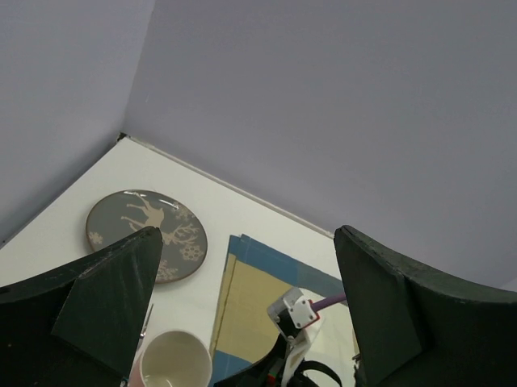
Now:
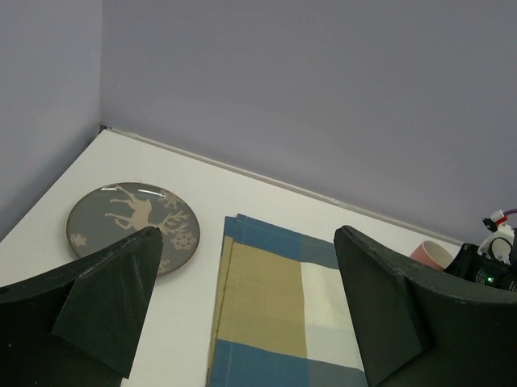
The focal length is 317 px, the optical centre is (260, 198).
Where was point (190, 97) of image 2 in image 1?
[211, 119]
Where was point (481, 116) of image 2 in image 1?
[470, 174]
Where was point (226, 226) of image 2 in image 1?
[230, 244]
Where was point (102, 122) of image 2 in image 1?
[123, 130]
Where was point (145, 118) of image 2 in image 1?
[165, 133]
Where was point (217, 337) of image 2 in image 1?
[216, 348]
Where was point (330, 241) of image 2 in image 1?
[324, 271]
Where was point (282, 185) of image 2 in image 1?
[283, 212]
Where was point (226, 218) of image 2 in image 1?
[231, 236]
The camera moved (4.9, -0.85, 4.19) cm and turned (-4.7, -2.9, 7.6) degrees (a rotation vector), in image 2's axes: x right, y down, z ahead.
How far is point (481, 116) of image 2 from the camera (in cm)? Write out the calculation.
Match in image 1: (470, 174)
Lens distortion: small
Without the rotation = (470, 174) rotated by (4.7, 2.9, -7.6) degrees = (490, 116)
Disparity in x = 490 - 481 = 9 px, too small to triangulate
Depth ≈ 68.8 cm
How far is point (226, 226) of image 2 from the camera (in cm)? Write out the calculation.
Match in image 1: (230, 244)
Lens distortion: small
Without the rotation = (230, 244) rotated by (4.7, 2.9, -7.6) degrees = (251, 220)
Disparity in x = 251 - 226 = 25 px
Pixels from centre = 251 - 260 = -9 px
Depth = (focal length * move right - pixels from centre * move ahead) / disparity = (317 * 4.9 - (-9) * 4.19) / 25 = (1553.3 - (-37.71)) / 25 = 1591.01 / 25 = 63.6 cm
